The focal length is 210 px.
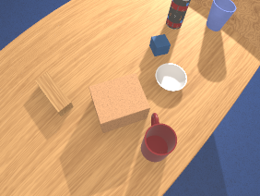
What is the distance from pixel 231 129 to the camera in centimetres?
145.5

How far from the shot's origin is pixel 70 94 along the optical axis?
1.817 feet

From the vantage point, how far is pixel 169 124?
20.85 inches

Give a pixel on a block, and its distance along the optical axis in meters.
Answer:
[55,94], 0.521 meters

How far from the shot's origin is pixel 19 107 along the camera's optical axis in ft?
1.748

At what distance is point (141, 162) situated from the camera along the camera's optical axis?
1.594 feet

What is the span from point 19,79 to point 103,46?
10.42 inches

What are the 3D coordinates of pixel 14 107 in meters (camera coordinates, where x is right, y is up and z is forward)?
(-0.319, -0.019, 0.532)

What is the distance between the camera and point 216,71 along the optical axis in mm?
609

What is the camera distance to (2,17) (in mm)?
1873

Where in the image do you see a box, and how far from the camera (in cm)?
[119, 101], 47.3 cm

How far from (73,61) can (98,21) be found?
0.557 feet

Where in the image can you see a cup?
[219, 14]

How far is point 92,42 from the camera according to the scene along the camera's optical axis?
0.631 m

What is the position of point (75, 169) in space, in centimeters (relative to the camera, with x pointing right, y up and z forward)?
(-13.2, -16.3, 47.2)

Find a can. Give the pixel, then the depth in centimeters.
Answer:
(178, 8), 58.7 centimeters

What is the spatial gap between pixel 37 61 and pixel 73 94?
169mm

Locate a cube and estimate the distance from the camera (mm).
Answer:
[159, 44], 584 mm

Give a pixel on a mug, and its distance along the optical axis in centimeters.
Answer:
[158,140], 50.6 centimeters
